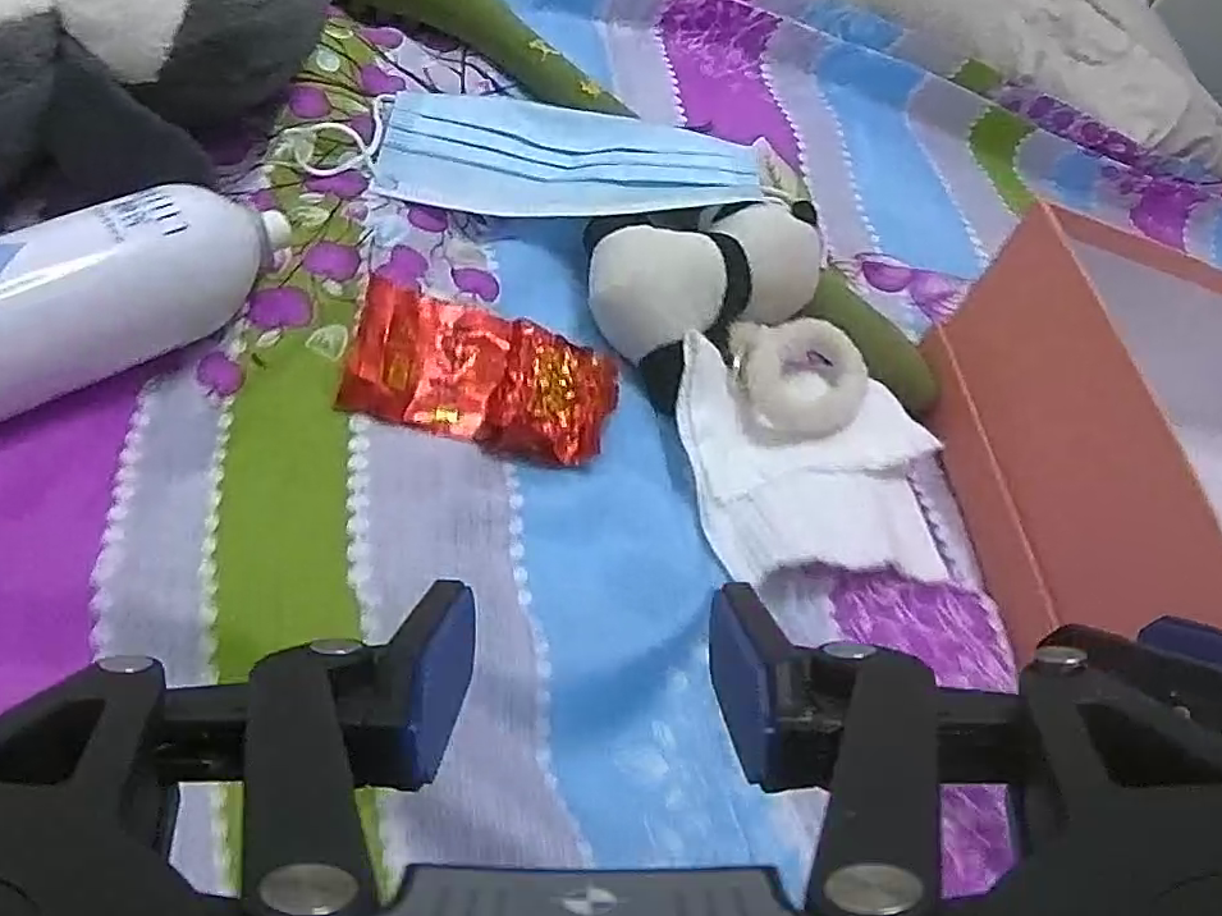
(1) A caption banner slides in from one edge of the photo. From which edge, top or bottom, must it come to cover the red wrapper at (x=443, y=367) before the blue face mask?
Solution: Bottom
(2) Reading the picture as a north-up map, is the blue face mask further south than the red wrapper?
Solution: No
